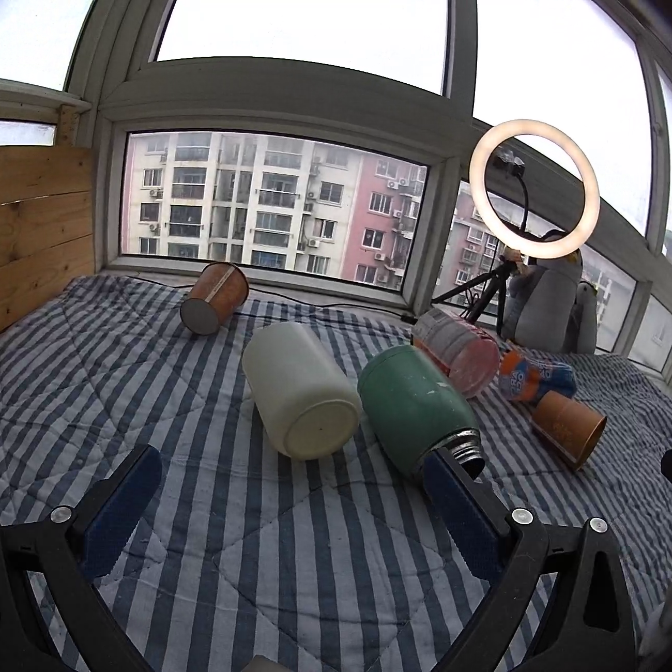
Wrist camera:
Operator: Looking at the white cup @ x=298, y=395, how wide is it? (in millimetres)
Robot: roughly 66 millimetres
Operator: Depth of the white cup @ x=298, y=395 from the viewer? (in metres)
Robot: 0.202 metres or so.
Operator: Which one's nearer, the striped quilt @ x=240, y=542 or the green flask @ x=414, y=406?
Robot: the striped quilt
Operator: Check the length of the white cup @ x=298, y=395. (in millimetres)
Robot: Roughly 115 millimetres at its longest.
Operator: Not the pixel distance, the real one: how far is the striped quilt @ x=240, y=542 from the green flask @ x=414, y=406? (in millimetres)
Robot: 148 millimetres
